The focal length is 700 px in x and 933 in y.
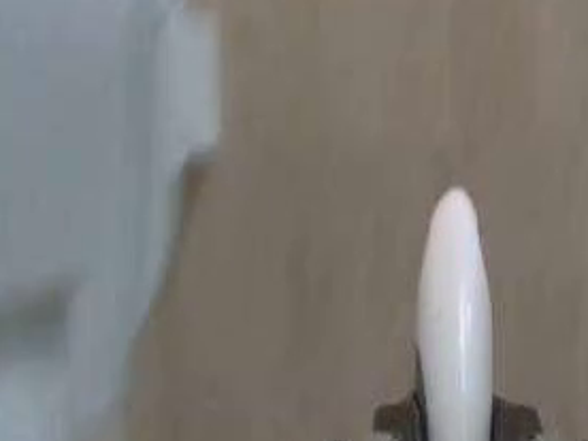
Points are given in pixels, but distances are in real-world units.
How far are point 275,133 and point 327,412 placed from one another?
16.7 cm

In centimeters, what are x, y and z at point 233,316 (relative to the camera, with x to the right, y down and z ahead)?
(-4.7, 5.8, 58.3)

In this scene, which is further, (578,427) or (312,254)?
(312,254)

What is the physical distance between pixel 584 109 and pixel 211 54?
0.304 metres

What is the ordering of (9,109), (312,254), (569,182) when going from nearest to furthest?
(9,109)
(569,182)
(312,254)

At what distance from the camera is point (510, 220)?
0.449 metres

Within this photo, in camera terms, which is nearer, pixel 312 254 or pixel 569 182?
pixel 569 182

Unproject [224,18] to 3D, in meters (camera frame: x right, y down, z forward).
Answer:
(-0.054, -0.122, 0.579)

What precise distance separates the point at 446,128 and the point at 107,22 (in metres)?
0.292

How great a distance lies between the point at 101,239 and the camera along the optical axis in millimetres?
239

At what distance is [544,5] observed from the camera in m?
0.430

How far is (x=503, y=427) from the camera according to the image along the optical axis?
0.176 m

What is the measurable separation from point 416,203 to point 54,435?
0.302 meters

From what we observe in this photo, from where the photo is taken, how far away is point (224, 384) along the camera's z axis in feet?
1.929

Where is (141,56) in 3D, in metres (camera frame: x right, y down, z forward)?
(-0.050, -0.041, 0.245)

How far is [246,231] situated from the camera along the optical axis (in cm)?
57.4

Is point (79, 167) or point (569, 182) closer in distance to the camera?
point (79, 167)

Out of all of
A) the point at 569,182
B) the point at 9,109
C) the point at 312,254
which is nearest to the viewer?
the point at 9,109

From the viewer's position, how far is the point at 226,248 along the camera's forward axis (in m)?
0.585

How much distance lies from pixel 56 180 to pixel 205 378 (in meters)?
0.390

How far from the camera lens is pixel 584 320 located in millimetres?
422

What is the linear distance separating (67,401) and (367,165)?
304 mm

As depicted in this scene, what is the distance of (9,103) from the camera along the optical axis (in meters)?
0.210
